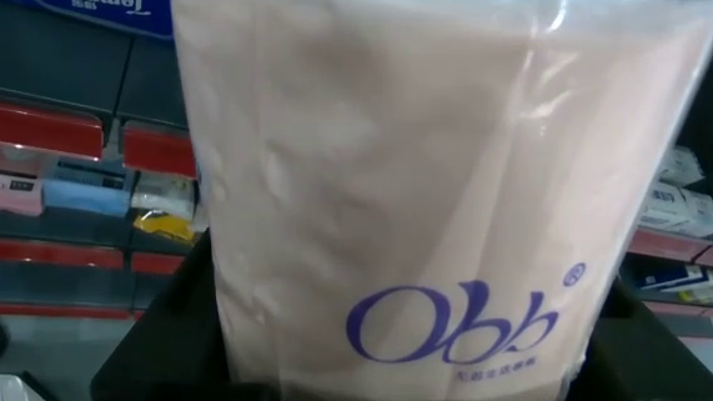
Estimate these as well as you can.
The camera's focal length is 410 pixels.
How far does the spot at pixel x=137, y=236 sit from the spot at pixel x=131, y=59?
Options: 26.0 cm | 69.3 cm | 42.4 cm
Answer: 42.4 cm
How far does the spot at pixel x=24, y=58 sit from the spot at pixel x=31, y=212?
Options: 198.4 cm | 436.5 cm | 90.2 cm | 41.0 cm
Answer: 41.0 cm
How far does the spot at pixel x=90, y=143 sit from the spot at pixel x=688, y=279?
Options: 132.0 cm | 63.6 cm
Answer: 132.0 cm
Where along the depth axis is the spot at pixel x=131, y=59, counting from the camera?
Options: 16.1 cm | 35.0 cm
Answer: 35.0 cm
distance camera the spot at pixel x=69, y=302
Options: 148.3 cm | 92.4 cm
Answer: 92.4 cm
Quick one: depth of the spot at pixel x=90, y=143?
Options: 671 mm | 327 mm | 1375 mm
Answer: 327 mm
